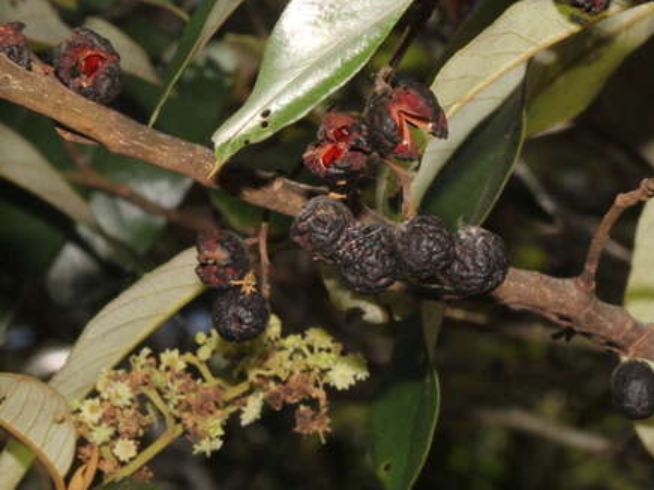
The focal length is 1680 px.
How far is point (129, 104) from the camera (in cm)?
45.6
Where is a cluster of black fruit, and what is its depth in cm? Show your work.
Location: (401, 249)
Edge pixels: (291, 231), (507, 268)
Size in pixels = sqrt((507 - 291)^2 + (268 - 231)^2) = 219 px
Physical size ≈ 3.7 cm
Depth = focal length * physical size / size in pixels = 1680 * 3.7 / 219 = 28.4 cm
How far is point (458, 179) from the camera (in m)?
0.360
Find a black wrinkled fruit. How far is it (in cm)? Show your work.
Location: (89, 66)
Edge pixels: (68, 39), (114, 98)
Size in pixels = sqrt((114 - 68)^2 + (98 - 39)^2) = 75 px
Physical size ≈ 1.3 cm
Depth = focal length * physical size / size in pixels = 1680 * 1.3 / 75 = 29.1 cm
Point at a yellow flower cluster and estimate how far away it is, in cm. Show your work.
Location: (215, 394)
Edge pixels: (77, 424), (362, 358)
Size in pixels = sqrt((362 - 77)^2 + (424 - 358)^2) = 293 px
Physical size ≈ 5.7 cm
Depth = focal length * physical size / size in pixels = 1680 * 5.7 / 293 = 32.7 cm
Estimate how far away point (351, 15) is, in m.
0.258
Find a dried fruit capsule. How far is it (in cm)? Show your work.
Location: (402, 119)
Edge pixels: (369, 141), (435, 96)
Size in pixels = sqrt((435 - 369)^2 + (141 - 96)^2) = 80 px
Physical size ≈ 1.3 cm
Depth = focal length * physical size / size in pixels = 1680 * 1.3 / 80 = 27.3 cm
